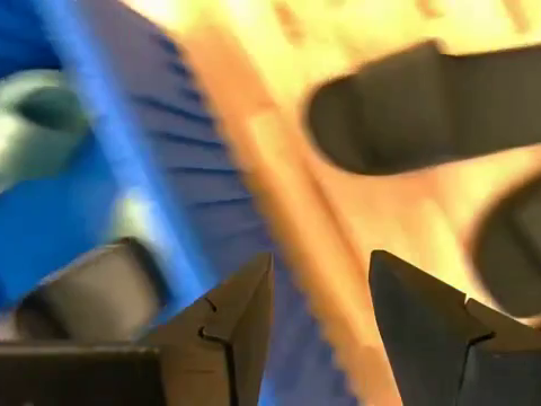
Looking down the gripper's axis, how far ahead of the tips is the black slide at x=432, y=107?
Approx. 9.1 inches
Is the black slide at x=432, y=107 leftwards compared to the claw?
No
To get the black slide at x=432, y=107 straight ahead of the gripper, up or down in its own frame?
Up
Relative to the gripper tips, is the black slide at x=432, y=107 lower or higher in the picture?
Higher
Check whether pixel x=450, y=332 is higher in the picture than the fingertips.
No
